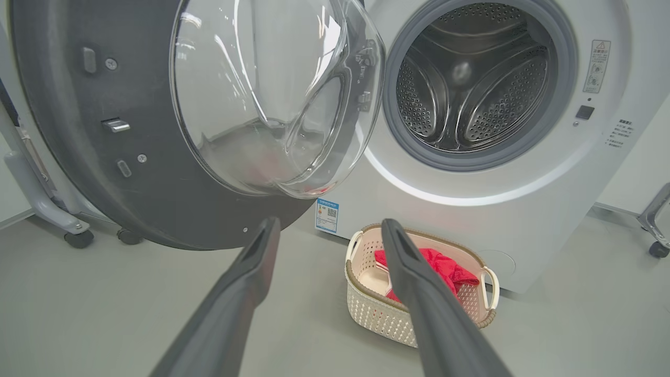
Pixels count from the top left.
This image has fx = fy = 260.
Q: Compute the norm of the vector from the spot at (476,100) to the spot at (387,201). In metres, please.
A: About 0.425 metres.
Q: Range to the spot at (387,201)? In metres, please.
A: About 0.630 metres.
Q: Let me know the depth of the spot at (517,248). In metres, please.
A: About 0.571 metres.
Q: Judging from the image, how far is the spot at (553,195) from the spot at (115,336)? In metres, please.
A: About 0.896 metres.
